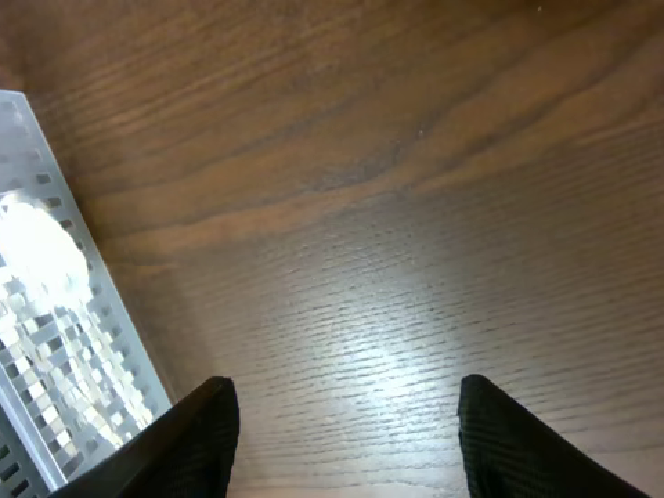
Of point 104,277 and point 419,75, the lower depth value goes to point 419,75.
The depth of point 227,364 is 11in.
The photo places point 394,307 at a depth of 9in.
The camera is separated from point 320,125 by 9in.
